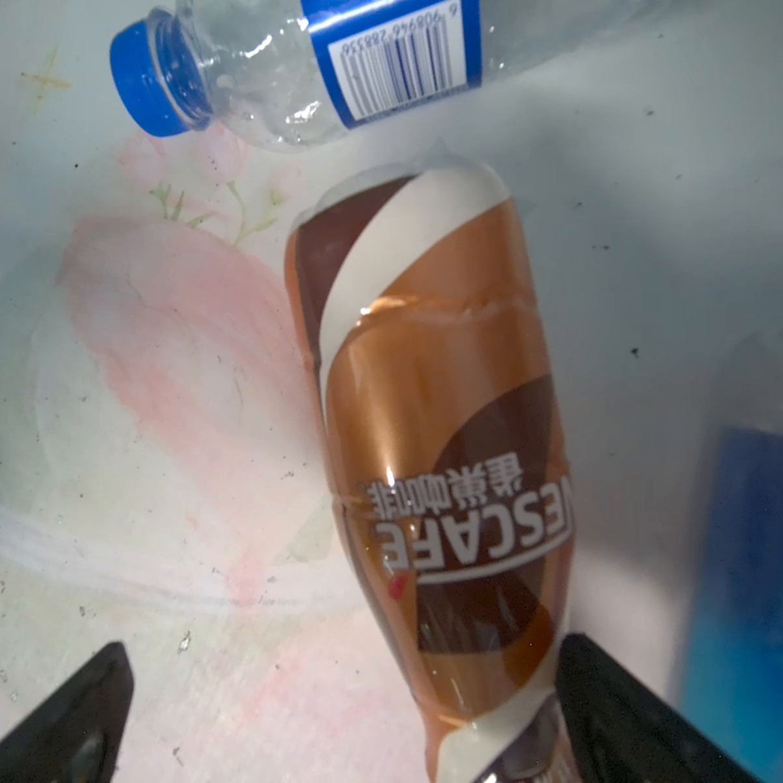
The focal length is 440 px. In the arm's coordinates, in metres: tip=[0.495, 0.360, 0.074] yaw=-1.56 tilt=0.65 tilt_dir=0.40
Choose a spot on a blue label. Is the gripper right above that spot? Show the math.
Blue label: at (395, 50)
Where the gripper would land: (380, 594)
Error right in the image ≈ 0.015 m
Error up in the image ≈ 0.138 m
Image right, in the arm's axes = (cos(yaw), sin(yaw)) = (cos(-1.56), sin(-1.56)) = (0.011, -1.000)
Image up, in the arm's axes = (-sin(yaw), cos(yaw)) = (1.000, 0.011)
Move = error right × image right + error up × image up = 0.015 × (0.011, -1.000) + 0.138 × (1.000, 0.011) = (0.138, -0.013) m
New position = tip + move = (0.495, 0.360) + (0.138, -0.013) = (0.633, 0.347) m
Length of the move = √(0.138² + (-0.013)²) = 0.139 m
Lined up (within 0.02 m)? 0.139 ≥ 0.02, so no
